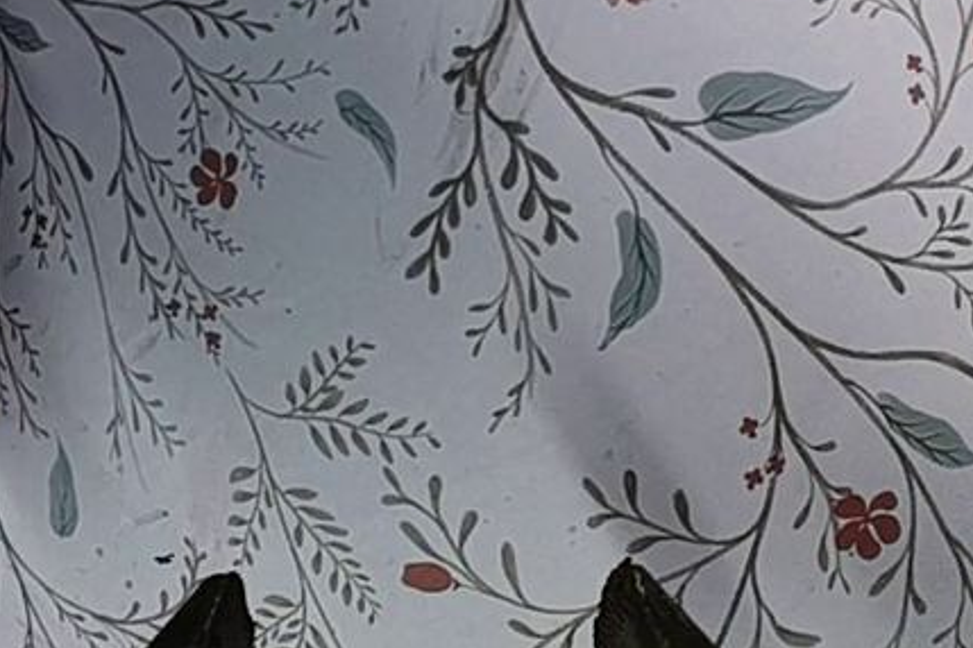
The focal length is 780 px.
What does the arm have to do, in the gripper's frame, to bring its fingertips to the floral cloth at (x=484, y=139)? right 1.4 centimeters, up 3.2 centimeters and forward 9.1 centimeters
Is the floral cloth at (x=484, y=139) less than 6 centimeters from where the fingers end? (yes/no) no
